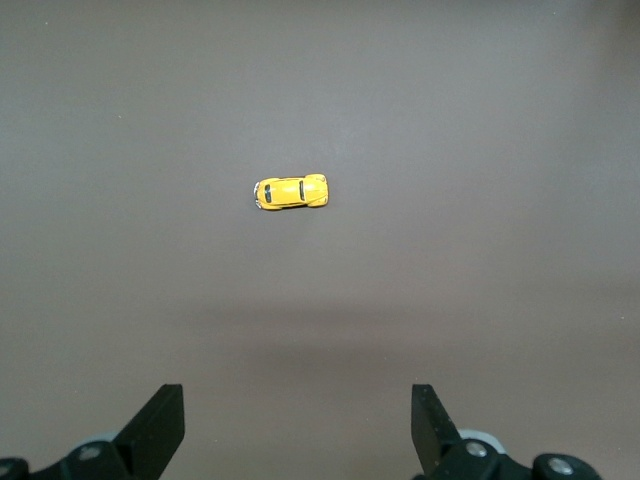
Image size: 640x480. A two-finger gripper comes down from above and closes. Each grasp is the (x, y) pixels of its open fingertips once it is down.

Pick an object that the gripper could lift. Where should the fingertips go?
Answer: [[290, 171], [293, 213]]

